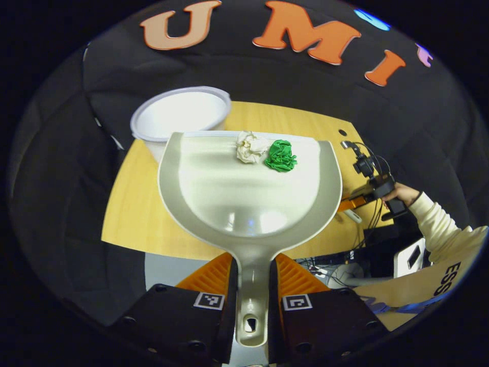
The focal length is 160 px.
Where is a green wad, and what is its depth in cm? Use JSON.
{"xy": [281, 156], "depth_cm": 16.9}
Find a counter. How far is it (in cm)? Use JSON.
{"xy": [139, 224], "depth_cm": 37.1}
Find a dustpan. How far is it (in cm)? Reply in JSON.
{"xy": [251, 193], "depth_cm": 16.5}
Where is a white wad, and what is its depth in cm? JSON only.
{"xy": [250, 147], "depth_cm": 16.0}
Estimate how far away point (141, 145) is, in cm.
50.4
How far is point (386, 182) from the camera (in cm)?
27.6
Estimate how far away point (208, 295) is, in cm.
6.4
